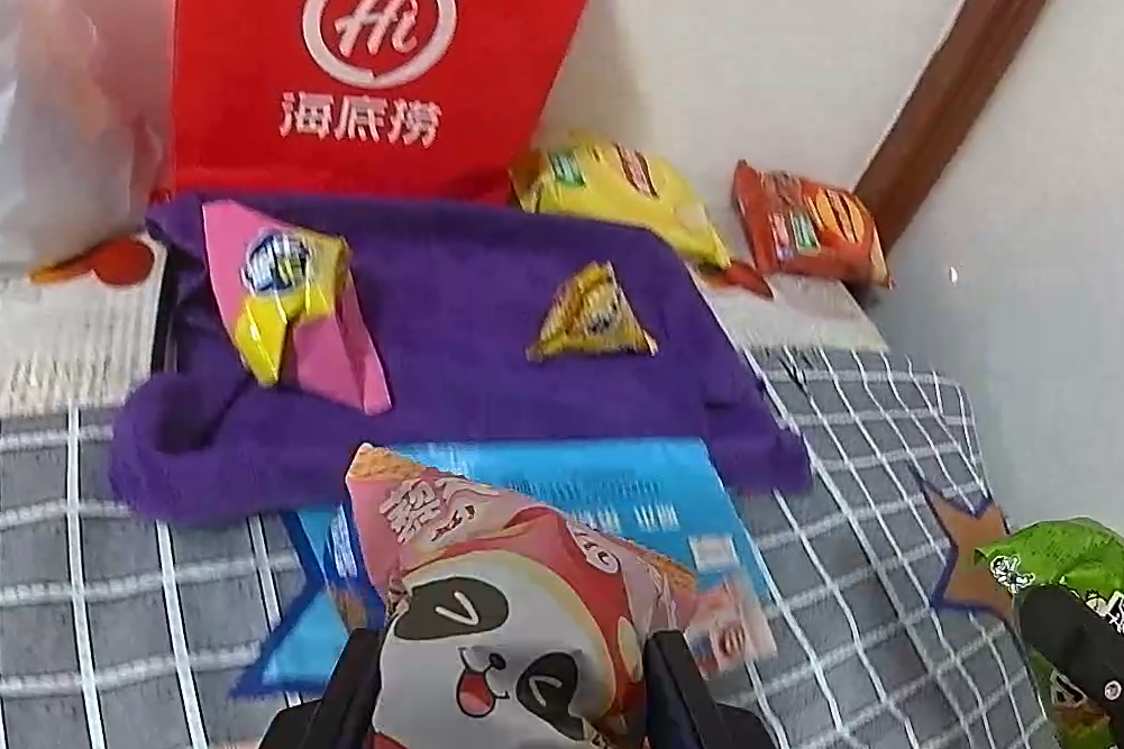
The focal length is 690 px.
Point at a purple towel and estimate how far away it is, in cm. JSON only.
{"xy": [471, 334], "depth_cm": 40.0}
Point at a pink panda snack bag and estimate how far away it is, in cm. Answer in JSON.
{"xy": [518, 704], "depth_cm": 8.5}
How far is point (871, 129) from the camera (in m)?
0.606
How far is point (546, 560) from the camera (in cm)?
9.9
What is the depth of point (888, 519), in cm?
42.2
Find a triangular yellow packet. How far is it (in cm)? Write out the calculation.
Position in the image: (595, 313)
Endpoints: (587, 264), (592, 356)
Apparent size = sqrt((592 - 587)^2 + (356 - 264)^2) = 92 px
Real size: about 5.5 cm
Depth = focal length * real size / apparent size = 690 * 5.5 / 92 = 41.2 cm
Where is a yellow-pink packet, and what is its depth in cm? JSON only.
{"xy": [291, 299], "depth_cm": 29.9}
